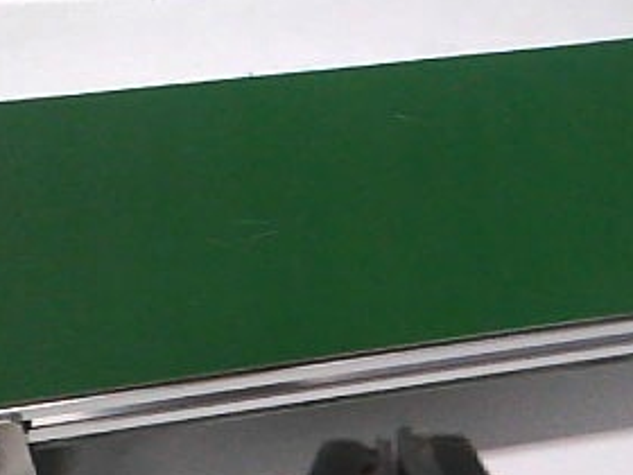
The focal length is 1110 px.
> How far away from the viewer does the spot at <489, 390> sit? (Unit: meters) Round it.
0.44 m
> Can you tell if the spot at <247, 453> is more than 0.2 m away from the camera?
Yes
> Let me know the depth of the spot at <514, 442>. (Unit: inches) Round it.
17 in
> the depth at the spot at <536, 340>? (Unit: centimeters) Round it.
37 cm
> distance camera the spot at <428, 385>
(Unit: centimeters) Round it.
38 cm
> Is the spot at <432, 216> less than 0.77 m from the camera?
Yes
